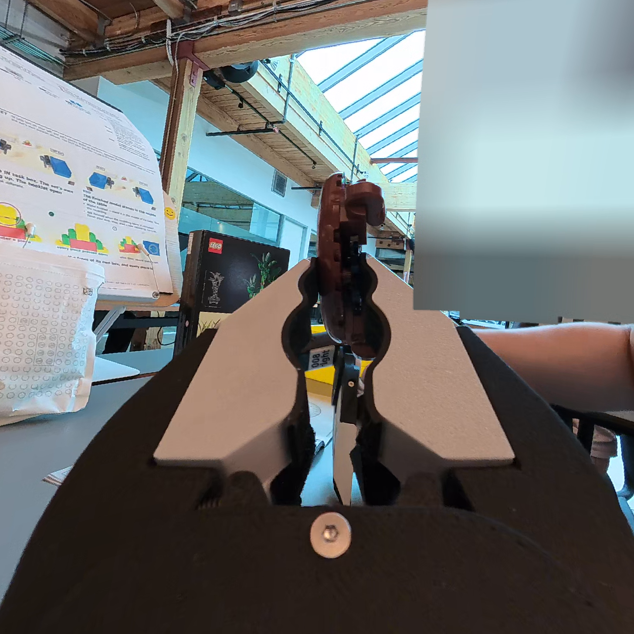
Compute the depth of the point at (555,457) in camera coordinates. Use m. roughly 0.063 meters
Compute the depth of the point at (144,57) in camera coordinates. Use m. roughly 3.416 meters
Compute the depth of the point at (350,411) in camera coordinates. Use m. roughly 0.326 meters
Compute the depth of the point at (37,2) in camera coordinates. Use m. roughly 3.251 meters
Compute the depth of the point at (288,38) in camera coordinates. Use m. roughly 2.679 meters
